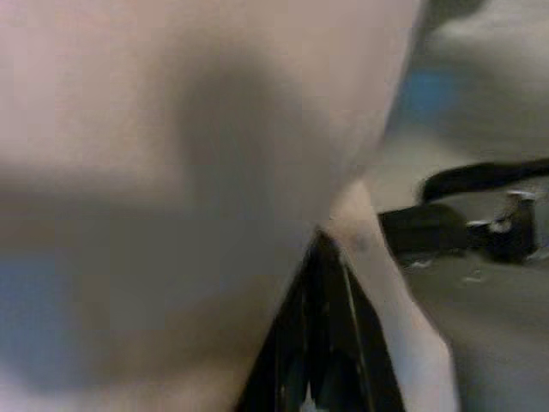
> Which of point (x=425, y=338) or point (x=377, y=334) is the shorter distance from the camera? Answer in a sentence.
Point (x=377, y=334) sits closer.
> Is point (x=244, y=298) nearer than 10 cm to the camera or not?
Yes.
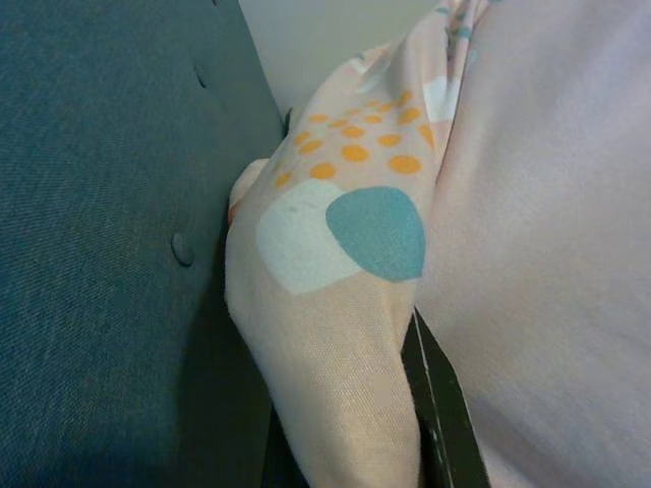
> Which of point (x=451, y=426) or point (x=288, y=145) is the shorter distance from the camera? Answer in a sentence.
Point (x=451, y=426) sits closer.
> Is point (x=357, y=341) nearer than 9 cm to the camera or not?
Yes.
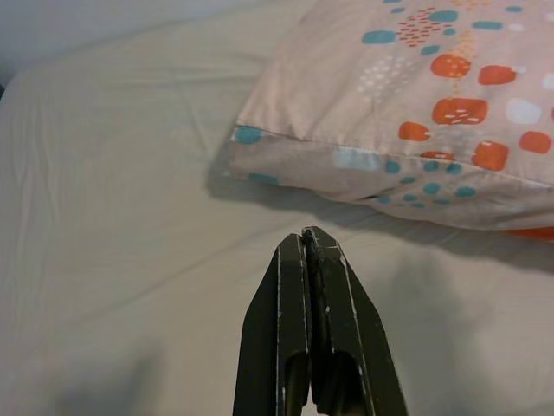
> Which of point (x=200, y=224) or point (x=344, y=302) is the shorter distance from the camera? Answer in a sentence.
Point (x=344, y=302) sits closer.
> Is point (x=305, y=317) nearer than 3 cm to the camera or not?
No.
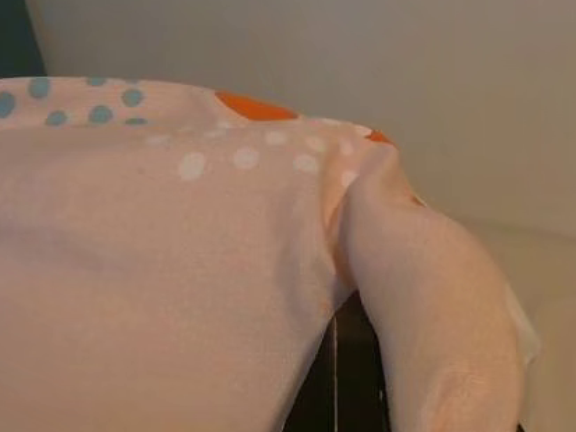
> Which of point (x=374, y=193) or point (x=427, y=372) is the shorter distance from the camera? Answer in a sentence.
Point (x=427, y=372) sits closer.
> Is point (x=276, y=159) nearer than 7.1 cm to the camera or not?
No.
